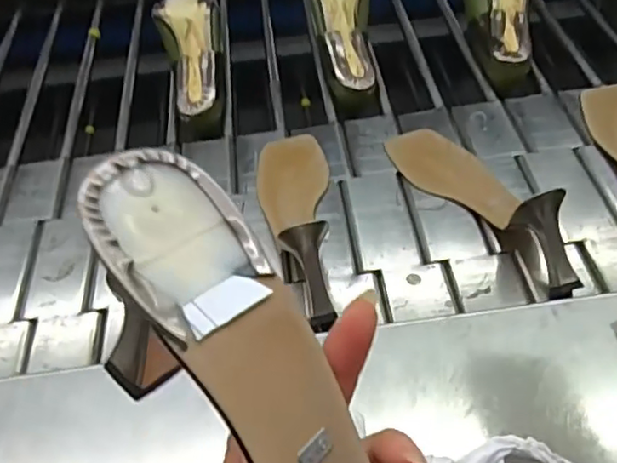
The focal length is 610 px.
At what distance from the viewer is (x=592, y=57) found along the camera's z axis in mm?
1064

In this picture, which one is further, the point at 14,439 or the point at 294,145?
the point at 294,145

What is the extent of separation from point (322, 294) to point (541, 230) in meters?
0.195

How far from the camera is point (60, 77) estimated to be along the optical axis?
33.82 inches

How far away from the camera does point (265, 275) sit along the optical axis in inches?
7.48

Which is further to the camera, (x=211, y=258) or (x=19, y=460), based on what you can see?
(x=19, y=460)

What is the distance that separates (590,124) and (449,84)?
18.61 inches

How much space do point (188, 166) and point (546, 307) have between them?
37.3 centimetres

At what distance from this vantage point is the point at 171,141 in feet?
2.412

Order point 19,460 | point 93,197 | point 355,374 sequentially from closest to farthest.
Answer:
point 93,197, point 355,374, point 19,460

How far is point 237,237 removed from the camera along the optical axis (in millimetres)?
192

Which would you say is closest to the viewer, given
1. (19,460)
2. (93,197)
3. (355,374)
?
(93,197)

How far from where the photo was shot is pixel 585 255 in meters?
0.569

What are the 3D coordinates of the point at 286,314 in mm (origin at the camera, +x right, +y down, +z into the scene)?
(-7, 25, 185)

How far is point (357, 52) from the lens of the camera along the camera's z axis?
2.520 ft

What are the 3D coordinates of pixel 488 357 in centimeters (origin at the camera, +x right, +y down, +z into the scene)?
(13.5, 9.5, 46.2)

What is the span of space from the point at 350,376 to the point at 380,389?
263mm

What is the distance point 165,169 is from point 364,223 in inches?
17.10

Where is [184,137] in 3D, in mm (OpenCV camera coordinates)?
(-153, -116, 751)

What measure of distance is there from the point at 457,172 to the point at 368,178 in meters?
0.094

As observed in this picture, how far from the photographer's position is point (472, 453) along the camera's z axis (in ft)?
1.332

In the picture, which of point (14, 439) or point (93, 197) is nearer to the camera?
point (93, 197)

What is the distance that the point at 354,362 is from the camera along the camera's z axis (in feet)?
0.649
